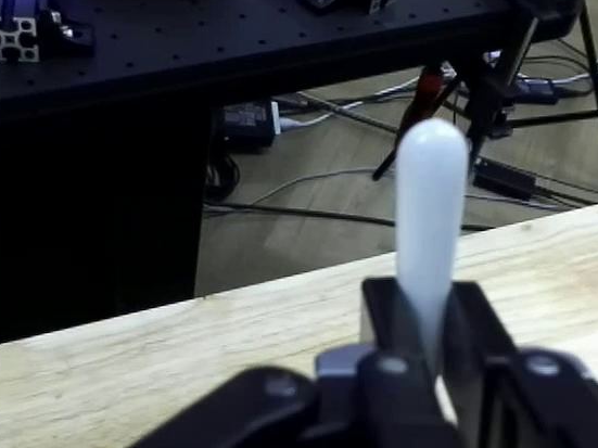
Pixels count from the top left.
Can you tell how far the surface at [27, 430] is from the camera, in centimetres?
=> 39
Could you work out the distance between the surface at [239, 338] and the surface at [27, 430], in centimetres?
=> 12
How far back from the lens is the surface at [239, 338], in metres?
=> 0.45
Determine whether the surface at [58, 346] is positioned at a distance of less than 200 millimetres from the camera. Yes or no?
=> no
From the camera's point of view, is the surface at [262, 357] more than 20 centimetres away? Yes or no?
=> yes
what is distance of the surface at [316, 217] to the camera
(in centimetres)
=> 149
